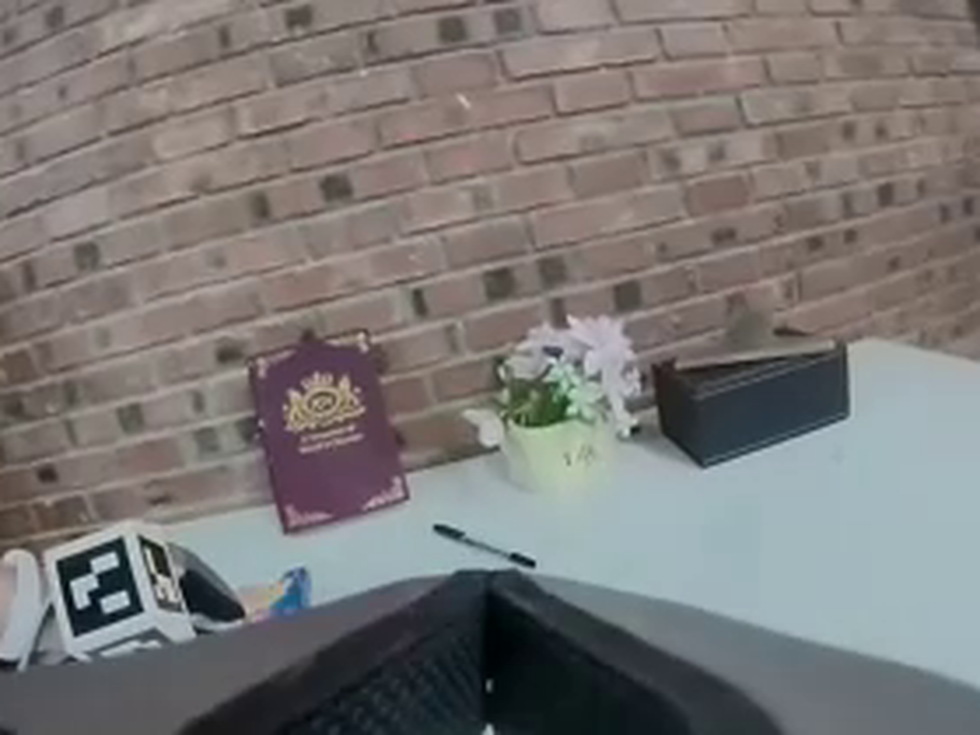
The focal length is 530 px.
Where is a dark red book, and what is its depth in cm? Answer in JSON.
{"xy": [320, 400], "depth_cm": 61.6}
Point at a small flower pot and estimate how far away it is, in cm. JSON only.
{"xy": [561, 456], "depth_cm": 57.2}
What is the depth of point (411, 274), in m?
0.691
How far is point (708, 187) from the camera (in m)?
0.743
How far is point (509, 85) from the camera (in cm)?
68.1
